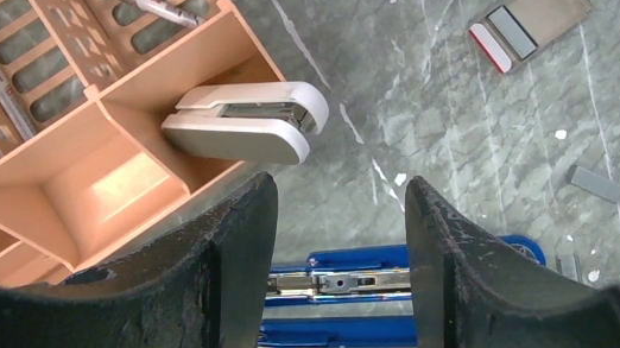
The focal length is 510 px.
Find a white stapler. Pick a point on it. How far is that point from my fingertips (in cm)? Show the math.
Where the fingertips would meet: pixel (339, 183), depth ≈ 14.9 cm
White stapler: pixel (252, 120), depth ≈ 26.8 cm
Forward = object depth - fingertip depth = 26.8 - 14.9 = 11.9 cm
Right of the fingertips ≈ -5.1 cm
Down from the fingertips ≈ -1.9 cm
Distance = √(forward² + right² + down²) = √(11.9² + (-5.1)² + (-1.9)²) = 13.1 cm
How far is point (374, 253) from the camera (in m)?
0.328
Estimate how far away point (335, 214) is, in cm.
33.8
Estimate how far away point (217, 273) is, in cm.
9.0
